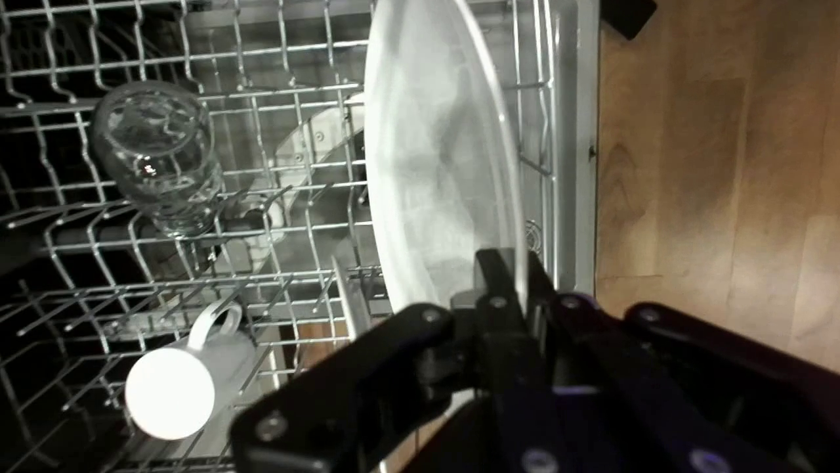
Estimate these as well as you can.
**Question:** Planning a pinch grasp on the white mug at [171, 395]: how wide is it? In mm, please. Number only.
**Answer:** 76

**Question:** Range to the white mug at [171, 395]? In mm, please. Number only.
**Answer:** 441

